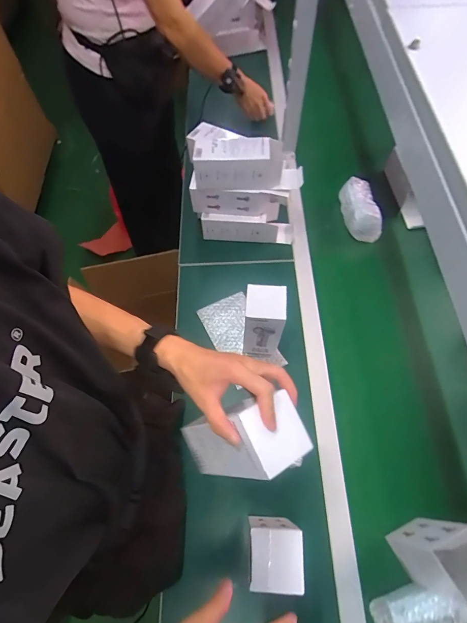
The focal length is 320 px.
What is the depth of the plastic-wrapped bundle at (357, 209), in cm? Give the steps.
Opposite edges: (350, 177), (372, 243)
Actual size ≈ 18.7 cm
Size in the image = sqrt((372 - 350)^2 + (243 - 177)^2) = 70 px
Distance from the camera = focal length * actual size / size in the image = 320 * 18.7 / 70 = 85.5 cm
